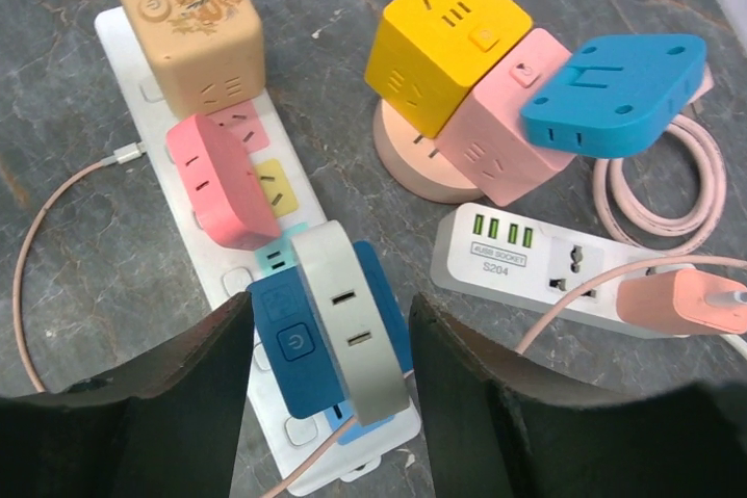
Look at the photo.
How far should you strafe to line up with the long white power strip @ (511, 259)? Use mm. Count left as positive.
-105
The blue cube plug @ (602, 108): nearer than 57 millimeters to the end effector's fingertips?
no
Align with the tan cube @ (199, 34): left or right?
left
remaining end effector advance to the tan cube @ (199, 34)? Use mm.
126
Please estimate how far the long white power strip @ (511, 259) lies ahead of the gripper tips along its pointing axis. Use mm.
81
